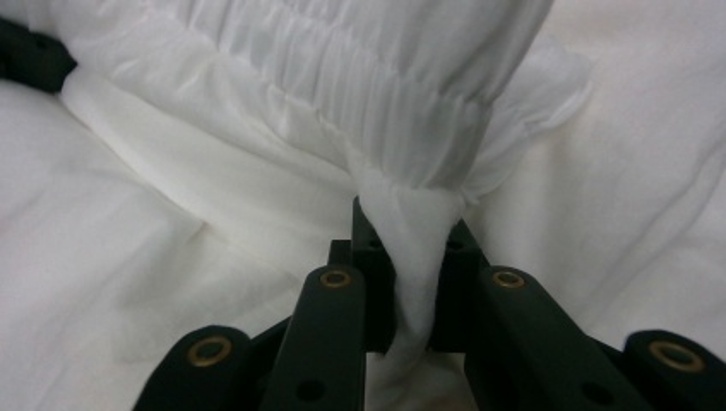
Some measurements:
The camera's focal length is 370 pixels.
the gathered fabric at x=411, y=223 distance from viewpoint - 0.080 m.
less depth (pixel x=523, y=84 vs pixel x=470, y=353) - Pixel x=470, y=353.
depth order pixel x=483, y=71 vs pixel x=274, y=235 - farther - Pixel x=274, y=235.
more remote of pixel x=485, y=226 and pixel x=55, y=122 - Pixel x=55, y=122.
the gathered fabric at x=411, y=223 to pixel x=523, y=84 dist - 0.077 m.
depth reading for pixel x=216, y=279 - 0.109 m.
pixel x=470, y=353 ↔ pixel x=274, y=235 distance - 0.065 m.
pixel x=483, y=71–pixel x=216, y=279 distance - 0.090 m.
